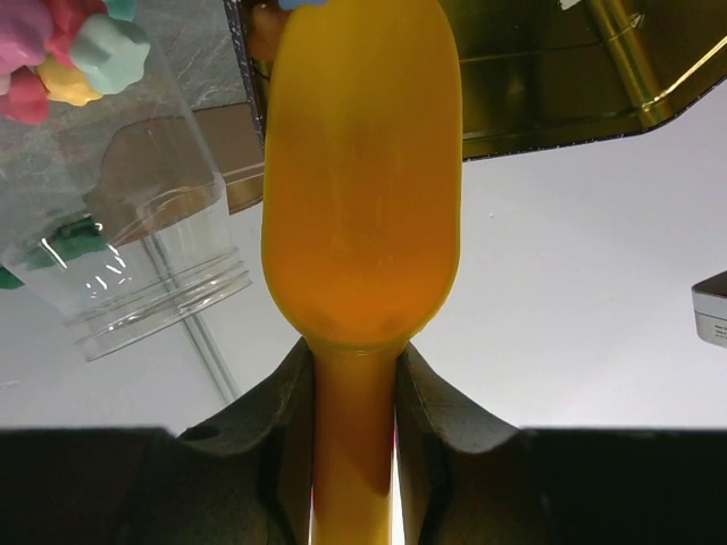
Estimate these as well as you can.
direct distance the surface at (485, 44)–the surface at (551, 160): 354 mm
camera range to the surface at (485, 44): 216 mm
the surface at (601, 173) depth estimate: 510 mm
